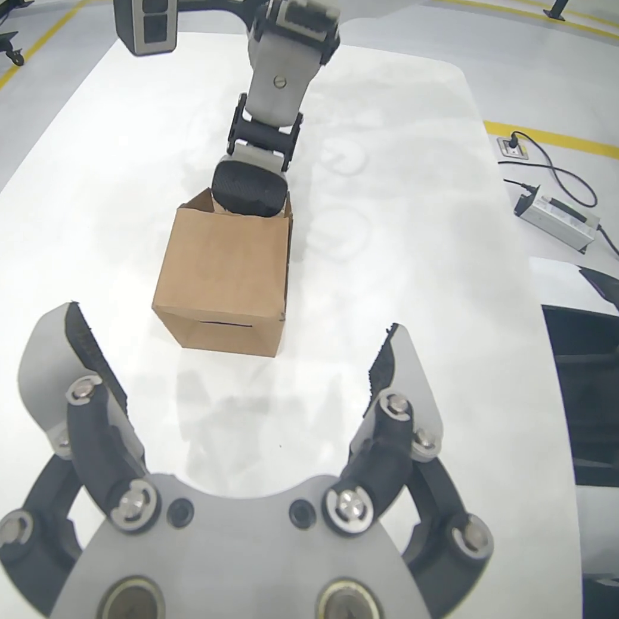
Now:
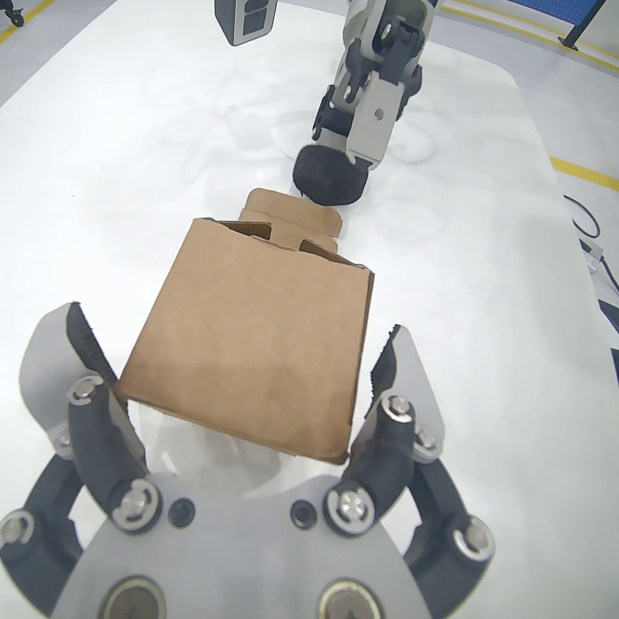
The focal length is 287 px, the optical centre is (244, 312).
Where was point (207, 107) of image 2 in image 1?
[186, 143]
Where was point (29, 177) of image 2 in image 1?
[52, 217]
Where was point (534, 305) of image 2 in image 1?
[465, 278]
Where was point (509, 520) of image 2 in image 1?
hidden
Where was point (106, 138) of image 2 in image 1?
[108, 179]
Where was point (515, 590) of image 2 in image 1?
hidden
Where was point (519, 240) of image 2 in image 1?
[455, 224]
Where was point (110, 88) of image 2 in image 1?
[107, 137]
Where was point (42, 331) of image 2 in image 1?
on the gripper
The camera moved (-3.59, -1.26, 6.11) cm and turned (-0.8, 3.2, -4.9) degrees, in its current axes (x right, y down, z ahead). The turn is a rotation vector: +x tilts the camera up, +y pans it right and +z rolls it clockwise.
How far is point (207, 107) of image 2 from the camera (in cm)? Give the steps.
Same point in image 1: (186, 143)
Lens distortion: too large to triangulate
Estimated depth ≈ 28.7 cm
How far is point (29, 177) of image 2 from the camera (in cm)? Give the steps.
Same point in image 1: (52, 217)
Lens distortion: too large to triangulate
Estimated depth ≈ 23.4 cm
